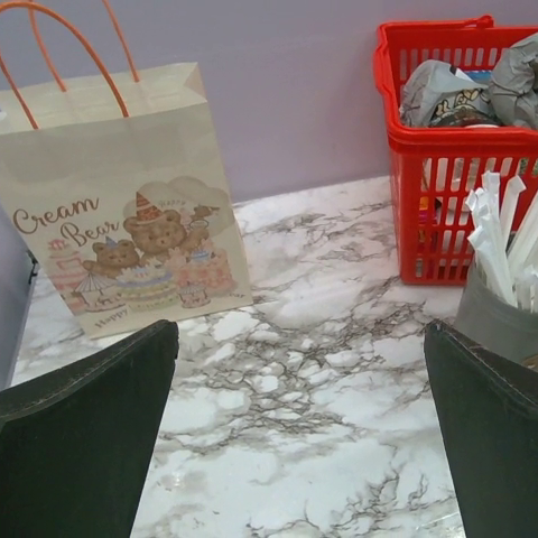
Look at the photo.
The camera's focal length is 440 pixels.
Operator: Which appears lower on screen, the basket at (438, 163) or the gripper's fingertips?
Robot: The gripper's fingertips are lower in the photo.
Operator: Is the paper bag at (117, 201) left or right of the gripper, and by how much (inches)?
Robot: It comes to 7.5 inches left.
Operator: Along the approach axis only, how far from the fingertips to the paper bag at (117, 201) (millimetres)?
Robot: Roughly 250 millimetres.
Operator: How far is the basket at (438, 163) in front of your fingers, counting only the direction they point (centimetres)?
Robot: That'd be 27.6 centimetres.
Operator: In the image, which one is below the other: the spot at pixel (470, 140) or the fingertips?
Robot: The fingertips appear below the spot at pixel (470, 140) in the image.
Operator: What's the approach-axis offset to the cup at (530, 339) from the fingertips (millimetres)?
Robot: Around 120 millimetres forward.
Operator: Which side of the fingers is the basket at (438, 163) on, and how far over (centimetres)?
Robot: Roughly 12.4 centimetres right.
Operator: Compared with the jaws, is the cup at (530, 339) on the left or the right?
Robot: Pretty sure it's right.
